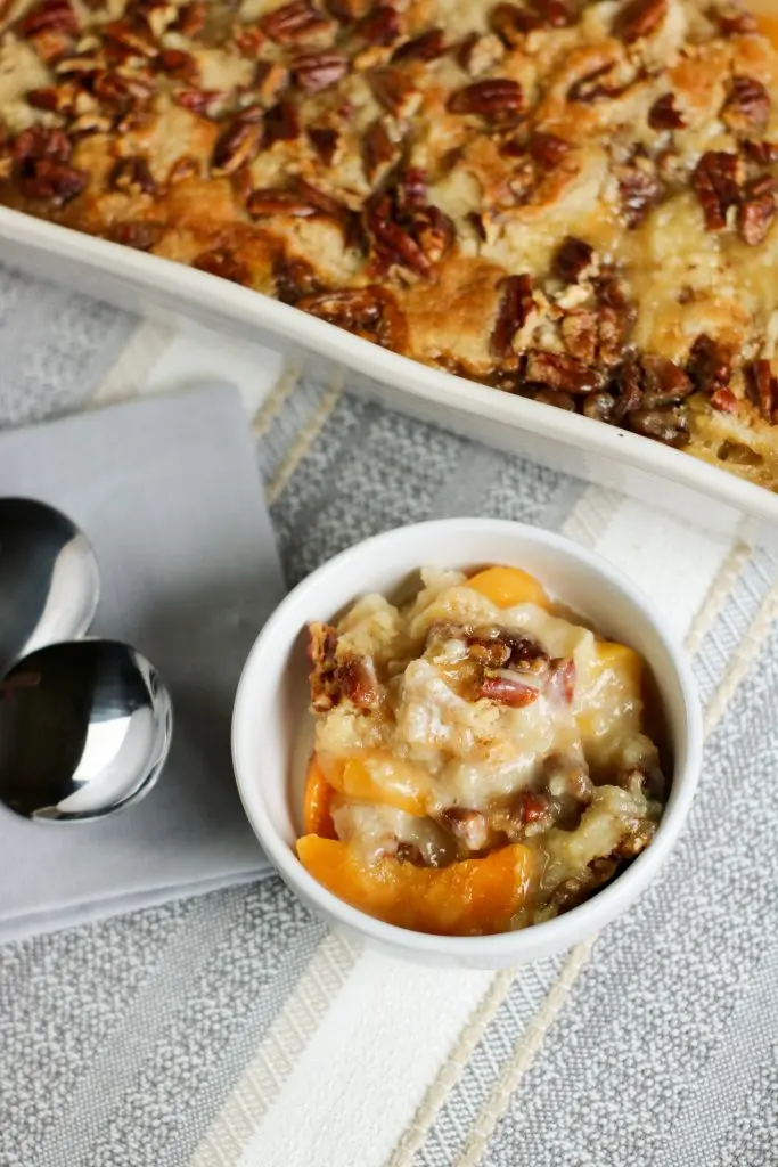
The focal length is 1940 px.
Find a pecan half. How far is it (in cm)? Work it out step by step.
Location: (361, 313)
Edges: (304, 296), (404, 327)
Size in the image = √((404 − 304)² + (327 − 296)²) = 105 px
True size ≈ 2.4 cm
Depth = focal length × true size ÷ size in the image = 1940 × 2.4 ÷ 105 = 44.3 cm
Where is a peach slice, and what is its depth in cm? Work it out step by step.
Location: (426, 886)
Edges: (304, 867), (529, 897)
Size in the image = √((529 − 304)² + (897 − 867)²) = 227 px
True size ≈ 4.6 cm
Depth = focal length × true size ÷ size in the image = 1940 × 4.6 ÷ 227 = 39.3 cm
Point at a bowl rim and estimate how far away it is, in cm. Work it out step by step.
Location: (533, 932)
Edges: (236, 709), (684, 817)
Size in the image = √((684 − 236)² + (817 − 709)²) = 461 px
True size ≈ 9.3 cm
Depth = focal length × true size ÷ size in the image = 1940 × 9.3 ÷ 461 = 39.1 cm
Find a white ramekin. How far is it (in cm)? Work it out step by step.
Location: (386, 571)
Edges: (232, 745), (690, 679)
Size in the image = √((690 − 232)² + (745 − 679)²) = 463 px
True size ≈ 10.0 cm
Depth = focal length × true size ÷ size in the image = 1940 × 10.0 ÷ 463 = 41.9 cm
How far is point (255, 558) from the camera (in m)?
0.47
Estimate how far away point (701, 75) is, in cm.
45.8
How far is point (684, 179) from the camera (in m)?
0.46
